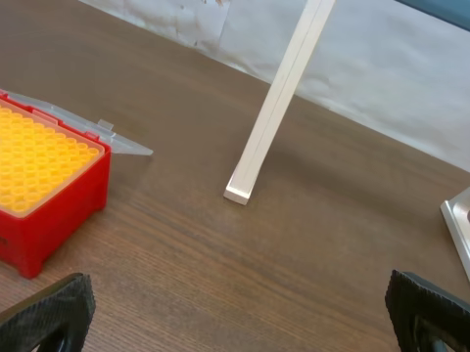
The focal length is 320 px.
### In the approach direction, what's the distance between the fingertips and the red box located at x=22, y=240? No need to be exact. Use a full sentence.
Measured along the approach axis, the fingertips are short of the red box located at x=22, y=240 by 7 centimeters.

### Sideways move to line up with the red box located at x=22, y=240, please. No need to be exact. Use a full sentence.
The arm's lateral step to align the jaws with the red box located at x=22, y=240 is 13 centimeters to the left.

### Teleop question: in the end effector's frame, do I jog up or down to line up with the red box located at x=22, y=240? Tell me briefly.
It's down in the gripper's frame.

